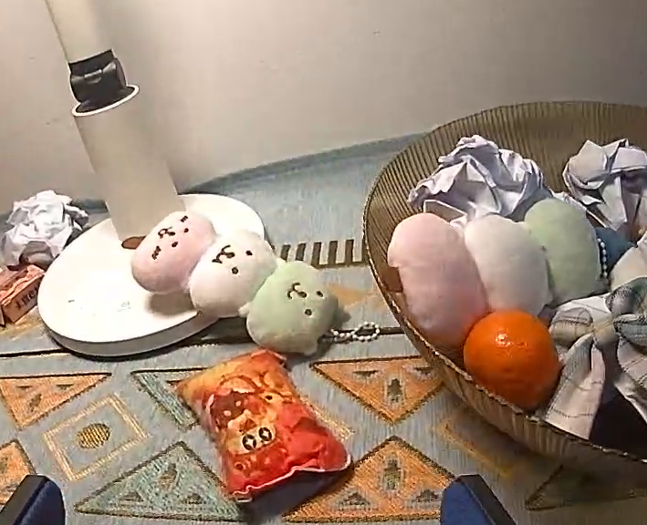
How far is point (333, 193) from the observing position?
1.361ft

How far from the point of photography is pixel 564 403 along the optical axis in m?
0.192

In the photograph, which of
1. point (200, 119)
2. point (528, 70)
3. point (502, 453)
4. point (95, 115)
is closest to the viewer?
point (502, 453)

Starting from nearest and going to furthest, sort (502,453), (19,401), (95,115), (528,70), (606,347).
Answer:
1. (606,347)
2. (502,453)
3. (19,401)
4. (95,115)
5. (528,70)

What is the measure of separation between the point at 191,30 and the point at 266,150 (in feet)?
0.353

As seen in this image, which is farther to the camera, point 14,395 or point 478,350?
point 14,395

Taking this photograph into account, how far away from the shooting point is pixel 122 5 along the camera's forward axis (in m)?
0.353

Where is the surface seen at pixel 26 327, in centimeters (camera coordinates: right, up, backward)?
(-20.1, -4.1, -34.3)

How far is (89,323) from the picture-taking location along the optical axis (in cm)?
30.9

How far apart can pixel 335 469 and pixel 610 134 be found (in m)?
0.274

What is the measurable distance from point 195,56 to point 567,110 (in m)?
0.254

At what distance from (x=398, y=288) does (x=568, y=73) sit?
261mm

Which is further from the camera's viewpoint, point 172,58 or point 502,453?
point 172,58

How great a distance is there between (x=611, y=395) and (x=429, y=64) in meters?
0.262

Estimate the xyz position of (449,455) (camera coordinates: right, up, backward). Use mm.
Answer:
(56, -81, -228)

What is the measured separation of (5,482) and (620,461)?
274 mm

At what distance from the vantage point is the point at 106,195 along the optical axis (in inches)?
13.99

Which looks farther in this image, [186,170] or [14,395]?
[186,170]

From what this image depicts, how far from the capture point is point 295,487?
225 mm

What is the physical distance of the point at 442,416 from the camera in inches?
9.68

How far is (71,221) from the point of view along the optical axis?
0.403 metres

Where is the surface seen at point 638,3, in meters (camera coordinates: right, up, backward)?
(0.230, 0.191, -0.329)

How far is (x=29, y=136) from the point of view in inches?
16.27
